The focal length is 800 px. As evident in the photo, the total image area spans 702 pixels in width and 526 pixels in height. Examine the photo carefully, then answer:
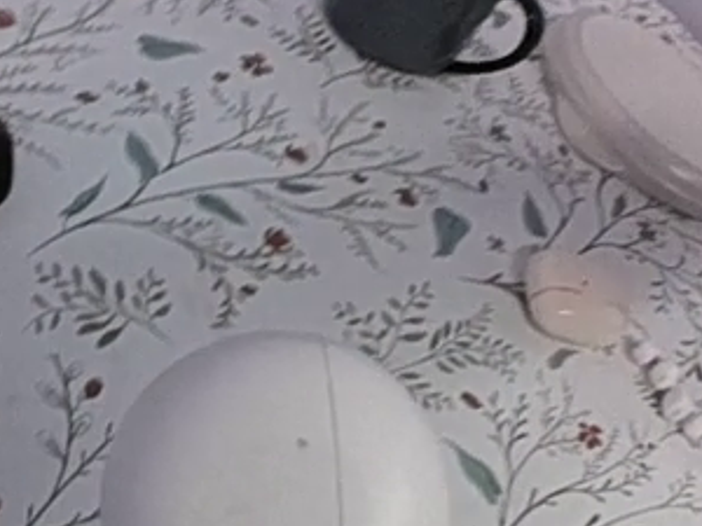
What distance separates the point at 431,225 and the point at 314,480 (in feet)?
0.964

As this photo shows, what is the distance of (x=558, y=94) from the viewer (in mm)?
487

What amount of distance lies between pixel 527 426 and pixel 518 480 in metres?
0.027

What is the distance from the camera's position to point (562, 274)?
365 mm

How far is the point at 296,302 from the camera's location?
1.019 feet

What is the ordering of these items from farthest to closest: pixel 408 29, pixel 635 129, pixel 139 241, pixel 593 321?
1. pixel 635 129
2. pixel 408 29
3. pixel 593 321
4. pixel 139 241

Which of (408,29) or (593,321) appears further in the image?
(408,29)

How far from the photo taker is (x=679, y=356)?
396 millimetres

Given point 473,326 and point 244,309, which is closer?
point 244,309

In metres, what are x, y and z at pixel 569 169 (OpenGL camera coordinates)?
(0.127, 0.055, -0.451)

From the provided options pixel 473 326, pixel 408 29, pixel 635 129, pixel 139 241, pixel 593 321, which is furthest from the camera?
pixel 635 129

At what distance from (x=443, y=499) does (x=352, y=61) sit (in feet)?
1.179

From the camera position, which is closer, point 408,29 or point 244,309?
point 244,309

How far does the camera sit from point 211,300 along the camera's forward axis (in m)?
0.294

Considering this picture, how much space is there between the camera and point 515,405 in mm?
327

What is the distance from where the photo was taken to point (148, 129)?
1.090 feet

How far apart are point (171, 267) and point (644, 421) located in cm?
22.8

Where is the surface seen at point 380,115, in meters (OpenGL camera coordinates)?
(0.015, 0.075, -0.404)

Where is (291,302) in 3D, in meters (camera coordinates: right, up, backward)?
(-0.023, -0.015, -0.310)

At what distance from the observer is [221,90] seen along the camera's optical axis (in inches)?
14.41

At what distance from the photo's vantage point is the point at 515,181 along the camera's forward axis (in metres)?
0.422

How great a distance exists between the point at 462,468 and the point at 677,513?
0.386 ft

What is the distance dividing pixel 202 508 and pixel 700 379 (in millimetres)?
375
